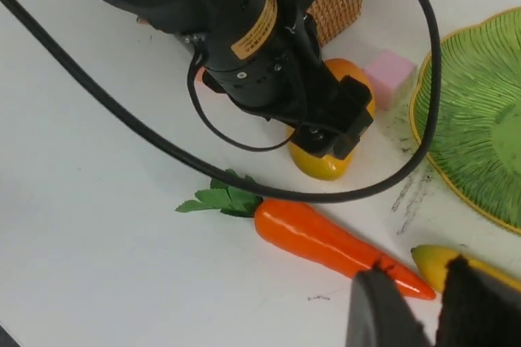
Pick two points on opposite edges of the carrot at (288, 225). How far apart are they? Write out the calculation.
True size ≈ 17.6 cm
Opposite edges: (199, 191), (418, 275)
Size in pixels = √((418 - 199)² + (275 - 191)²) = 235 px
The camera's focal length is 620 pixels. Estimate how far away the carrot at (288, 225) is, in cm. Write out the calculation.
Distance = focal length · true size / size in pixels = 620 · 17.6 / 235 = 46.4 cm
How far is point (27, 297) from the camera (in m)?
0.534
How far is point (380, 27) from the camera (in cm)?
63.9
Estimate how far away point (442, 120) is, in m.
0.550
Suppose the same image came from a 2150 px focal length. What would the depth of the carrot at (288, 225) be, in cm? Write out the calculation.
Distance = focal length · true size / size in pixels = 2150 · 17.6 / 235 = 161.0 cm
